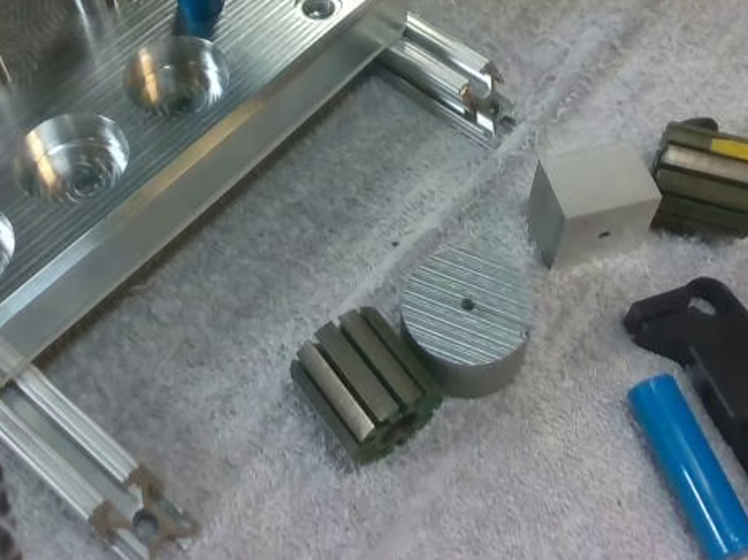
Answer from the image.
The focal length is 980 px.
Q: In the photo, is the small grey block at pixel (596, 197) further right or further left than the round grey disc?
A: right
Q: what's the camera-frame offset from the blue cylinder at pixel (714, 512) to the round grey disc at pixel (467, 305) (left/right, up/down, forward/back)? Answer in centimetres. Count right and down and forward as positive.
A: -7.8, -6.5, +2.4
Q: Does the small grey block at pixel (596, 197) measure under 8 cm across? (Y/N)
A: Y
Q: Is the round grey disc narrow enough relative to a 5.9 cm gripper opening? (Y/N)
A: Y
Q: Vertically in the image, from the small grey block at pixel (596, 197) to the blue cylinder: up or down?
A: down
